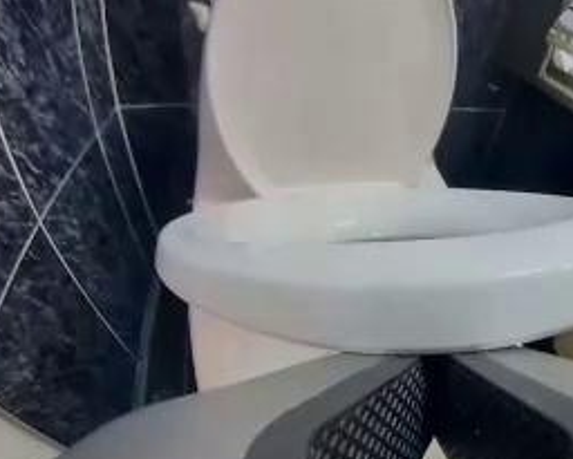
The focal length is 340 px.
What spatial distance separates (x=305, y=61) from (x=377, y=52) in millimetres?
102

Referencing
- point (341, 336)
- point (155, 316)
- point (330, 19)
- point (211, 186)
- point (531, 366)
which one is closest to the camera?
point (531, 366)

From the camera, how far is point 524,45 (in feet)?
1.592

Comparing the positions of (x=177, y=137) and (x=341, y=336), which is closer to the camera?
(x=341, y=336)

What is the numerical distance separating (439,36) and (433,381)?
1.550 feet

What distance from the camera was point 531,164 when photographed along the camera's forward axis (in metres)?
0.807

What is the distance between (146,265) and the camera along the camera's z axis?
0.894 m

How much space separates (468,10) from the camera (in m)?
0.544

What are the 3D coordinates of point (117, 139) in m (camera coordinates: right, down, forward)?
(-0.363, -0.172, 0.727)

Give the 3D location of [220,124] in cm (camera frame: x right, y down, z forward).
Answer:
(-9.3, -13.7, 46.4)

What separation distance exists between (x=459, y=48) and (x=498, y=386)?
2.508 ft

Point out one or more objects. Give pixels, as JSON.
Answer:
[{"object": "toilet seat", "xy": [415, 263]}]

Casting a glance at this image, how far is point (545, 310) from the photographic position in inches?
3.03

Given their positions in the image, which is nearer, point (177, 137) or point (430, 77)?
point (430, 77)

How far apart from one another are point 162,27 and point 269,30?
31.5 cm

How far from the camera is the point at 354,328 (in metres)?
0.098

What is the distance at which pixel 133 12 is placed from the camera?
58.1 cm

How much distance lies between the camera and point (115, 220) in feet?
2.376
